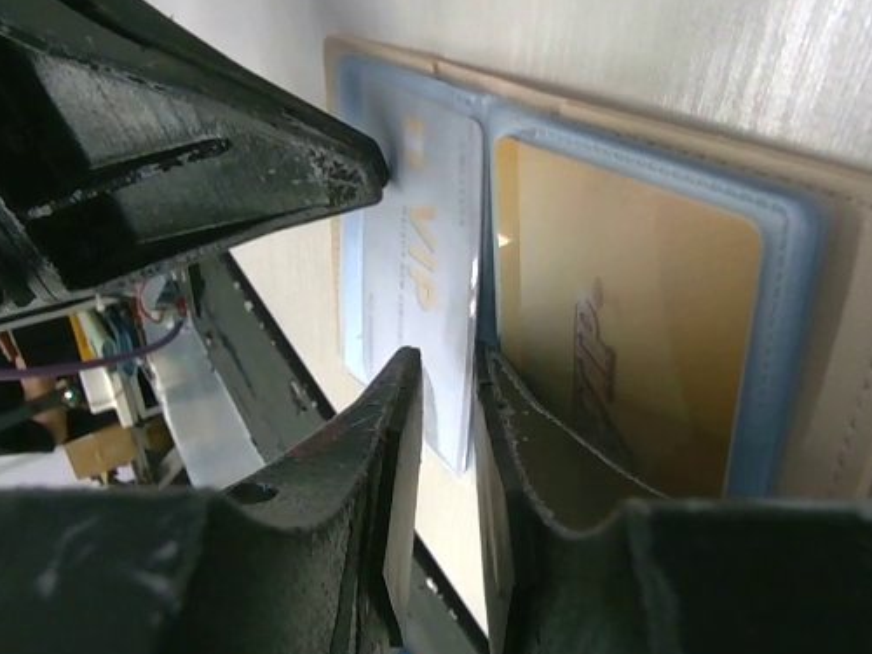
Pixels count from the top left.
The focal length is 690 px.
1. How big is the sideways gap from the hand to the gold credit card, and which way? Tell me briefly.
My estimate is 2.9 cm to the right.
